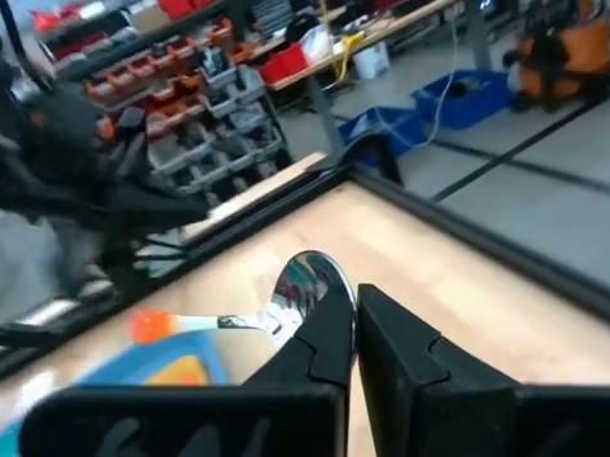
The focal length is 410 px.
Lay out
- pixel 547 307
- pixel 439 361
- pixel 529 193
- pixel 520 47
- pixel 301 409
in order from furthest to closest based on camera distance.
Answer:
pixel 520 47
pixel 529 193
pixel 547 307
pixel 439 361
pixel 301 409

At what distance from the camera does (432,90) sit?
2834 millimetres

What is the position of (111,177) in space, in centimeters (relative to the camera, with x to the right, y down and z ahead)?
(-15.6, -4.1, 33.1)

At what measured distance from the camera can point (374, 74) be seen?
13.881ft

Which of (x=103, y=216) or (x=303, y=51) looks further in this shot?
(x=303, y=51)

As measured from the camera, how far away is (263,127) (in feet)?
7.210

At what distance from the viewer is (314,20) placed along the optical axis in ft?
12.638

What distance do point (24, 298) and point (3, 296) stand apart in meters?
0.375

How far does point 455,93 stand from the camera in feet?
8.949

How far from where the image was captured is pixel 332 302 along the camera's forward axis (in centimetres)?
9.3

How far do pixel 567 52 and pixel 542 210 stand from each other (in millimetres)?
1026

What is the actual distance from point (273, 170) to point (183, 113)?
1.820 feet

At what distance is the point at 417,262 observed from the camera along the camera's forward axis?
1.385 feet

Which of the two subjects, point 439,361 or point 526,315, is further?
point 526,315

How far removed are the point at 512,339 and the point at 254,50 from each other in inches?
85.27

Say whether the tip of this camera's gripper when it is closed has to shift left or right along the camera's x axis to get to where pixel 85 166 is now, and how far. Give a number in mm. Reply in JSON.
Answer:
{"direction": "left", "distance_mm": 180}

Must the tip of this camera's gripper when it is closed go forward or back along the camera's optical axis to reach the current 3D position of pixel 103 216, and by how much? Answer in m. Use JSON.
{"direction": "forward", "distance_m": 0.212}

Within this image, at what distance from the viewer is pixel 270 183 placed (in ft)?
2.497

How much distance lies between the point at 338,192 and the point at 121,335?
1.195ft

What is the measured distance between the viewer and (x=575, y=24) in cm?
206.3

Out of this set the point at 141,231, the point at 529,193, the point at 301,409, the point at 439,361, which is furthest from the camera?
the point at 529,193

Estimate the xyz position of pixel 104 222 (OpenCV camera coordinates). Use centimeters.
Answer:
(-15.8, -0.4, 32.4)

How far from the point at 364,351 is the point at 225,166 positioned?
86.00 inches

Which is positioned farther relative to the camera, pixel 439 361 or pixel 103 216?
pixel 103 216

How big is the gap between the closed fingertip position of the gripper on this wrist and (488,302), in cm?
27.8

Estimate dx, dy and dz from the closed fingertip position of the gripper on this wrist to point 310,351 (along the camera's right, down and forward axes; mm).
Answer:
(-11, 1, -40)

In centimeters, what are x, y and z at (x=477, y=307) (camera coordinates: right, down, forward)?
(14.5, 6.7, 34.4)
